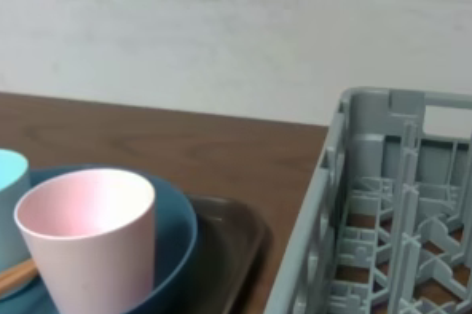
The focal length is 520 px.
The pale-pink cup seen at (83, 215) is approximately 7 cm in width.
